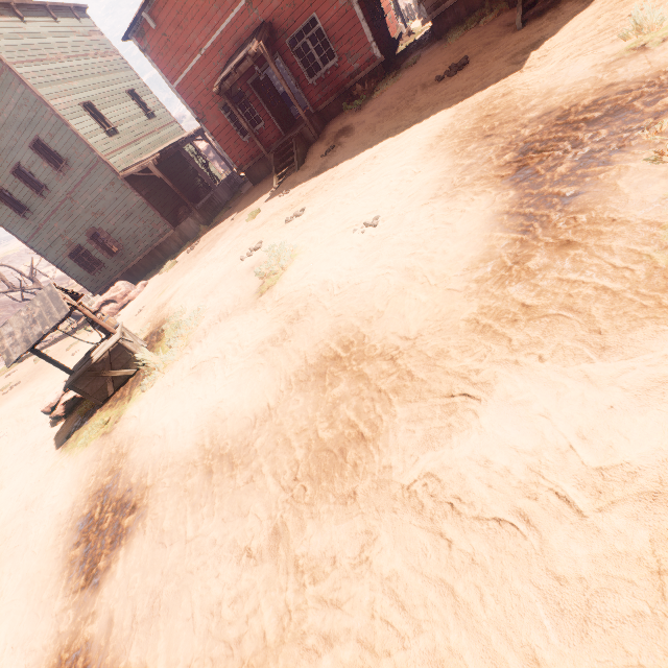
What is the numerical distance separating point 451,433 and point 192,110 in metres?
17.9

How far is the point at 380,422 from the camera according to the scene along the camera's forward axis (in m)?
2.67

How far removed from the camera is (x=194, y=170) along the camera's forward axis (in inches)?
813

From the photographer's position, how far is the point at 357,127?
34.6 ft

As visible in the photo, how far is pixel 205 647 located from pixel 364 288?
3.43 m

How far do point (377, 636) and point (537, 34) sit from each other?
9556mm

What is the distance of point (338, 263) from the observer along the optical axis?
4.90m

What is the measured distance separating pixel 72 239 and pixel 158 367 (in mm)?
16843

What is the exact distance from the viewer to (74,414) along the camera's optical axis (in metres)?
8.39

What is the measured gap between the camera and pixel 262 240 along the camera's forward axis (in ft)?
27.7

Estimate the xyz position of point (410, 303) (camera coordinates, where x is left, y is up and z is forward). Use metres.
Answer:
(-0.76, 0.30, 3.30)

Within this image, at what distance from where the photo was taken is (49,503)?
5539 mm

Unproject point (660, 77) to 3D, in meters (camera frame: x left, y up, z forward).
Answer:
(-3.30, 2.59, 3.38)

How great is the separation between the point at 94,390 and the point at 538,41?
11.4 m

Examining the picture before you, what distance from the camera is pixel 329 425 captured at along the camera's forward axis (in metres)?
3.00

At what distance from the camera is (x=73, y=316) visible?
88.3 ft

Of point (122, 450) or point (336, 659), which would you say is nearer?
point (336, 659)

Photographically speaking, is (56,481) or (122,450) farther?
(56,481)

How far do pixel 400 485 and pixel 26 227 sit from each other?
78.5 feet

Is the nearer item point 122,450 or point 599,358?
point 599,358

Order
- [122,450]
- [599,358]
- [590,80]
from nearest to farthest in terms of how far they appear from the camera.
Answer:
[599,358]
[590,80]
[122,450]

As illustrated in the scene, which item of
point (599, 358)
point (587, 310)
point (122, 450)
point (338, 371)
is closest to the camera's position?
point (599, 358)

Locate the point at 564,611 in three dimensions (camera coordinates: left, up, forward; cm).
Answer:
(-100, -121, 145)
